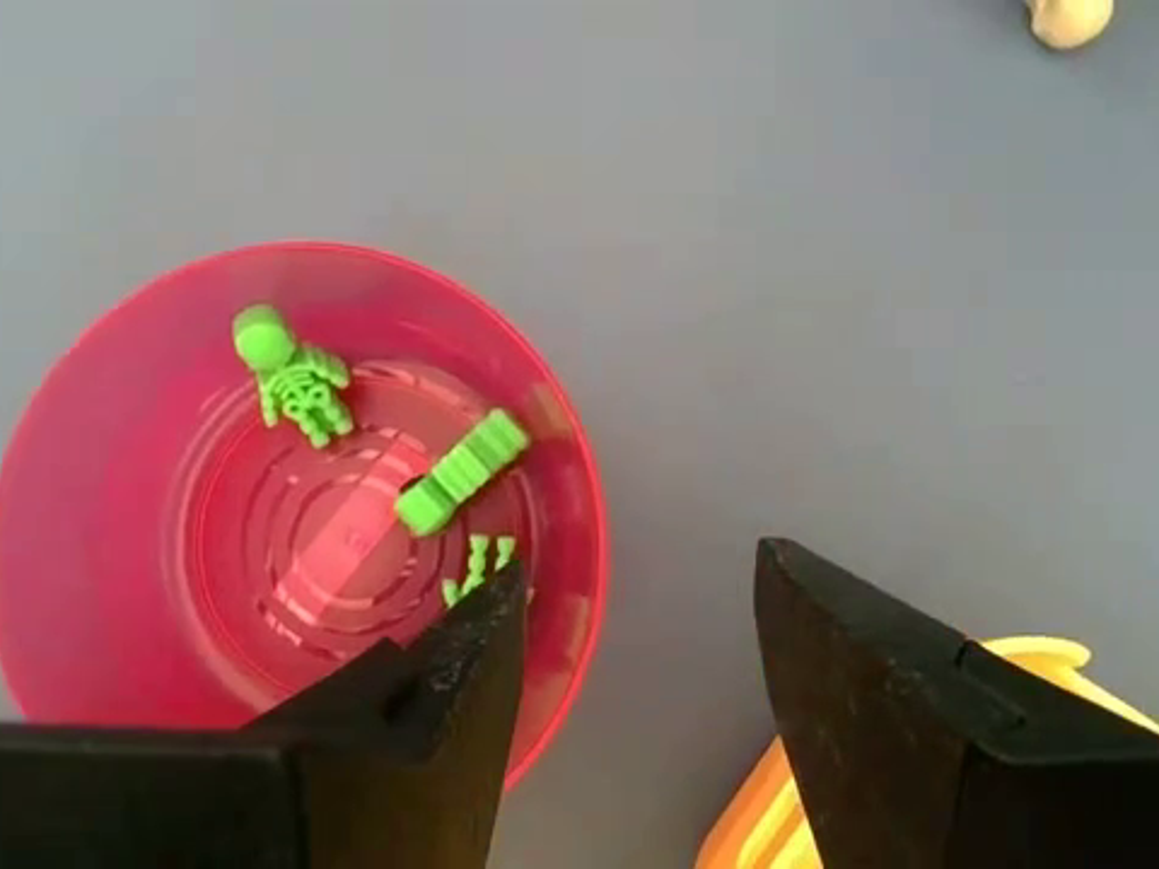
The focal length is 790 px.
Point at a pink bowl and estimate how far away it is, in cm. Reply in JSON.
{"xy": [88, 486], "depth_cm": 16.2}
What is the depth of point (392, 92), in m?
0.199
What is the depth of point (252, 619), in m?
0.185
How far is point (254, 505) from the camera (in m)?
0.187
